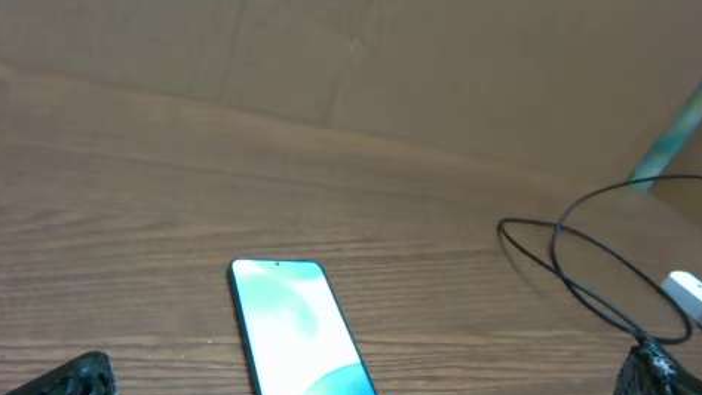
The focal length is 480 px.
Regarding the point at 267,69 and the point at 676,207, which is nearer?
the point at 267,69

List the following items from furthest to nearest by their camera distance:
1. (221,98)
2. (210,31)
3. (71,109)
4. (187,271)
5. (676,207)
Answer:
(676,207) → (221,98) → (210,31) → (71,109) → (187,271)

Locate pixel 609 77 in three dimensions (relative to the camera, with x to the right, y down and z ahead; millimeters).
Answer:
(427, -198, 797)

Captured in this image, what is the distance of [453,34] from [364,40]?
0.425 ft

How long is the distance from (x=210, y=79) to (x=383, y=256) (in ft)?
1.03

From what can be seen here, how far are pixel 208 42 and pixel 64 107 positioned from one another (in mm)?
174

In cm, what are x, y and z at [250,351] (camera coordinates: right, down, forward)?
(-6.2, 9.5, 29.6)

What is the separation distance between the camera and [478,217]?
595 millimetres

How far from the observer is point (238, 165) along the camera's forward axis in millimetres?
497

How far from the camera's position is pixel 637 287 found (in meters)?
0.59

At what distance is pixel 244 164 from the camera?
0.50 meters

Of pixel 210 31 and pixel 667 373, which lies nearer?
pixel 667 373

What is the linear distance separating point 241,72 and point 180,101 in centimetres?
8.1

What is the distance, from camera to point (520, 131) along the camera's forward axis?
0.80 meters

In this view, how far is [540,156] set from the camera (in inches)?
33.23

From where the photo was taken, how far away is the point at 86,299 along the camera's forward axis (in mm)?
293

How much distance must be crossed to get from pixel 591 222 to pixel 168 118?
60.6cm

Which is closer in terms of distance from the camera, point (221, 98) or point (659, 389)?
point (659, 389)

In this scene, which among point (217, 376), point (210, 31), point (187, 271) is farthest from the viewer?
point (210, 31)

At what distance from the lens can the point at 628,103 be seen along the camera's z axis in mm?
846

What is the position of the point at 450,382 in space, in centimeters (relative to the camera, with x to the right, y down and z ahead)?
(7.1, 13.2, 34.2)

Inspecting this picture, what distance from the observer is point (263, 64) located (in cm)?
60.0

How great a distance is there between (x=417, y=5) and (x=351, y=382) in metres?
0.49
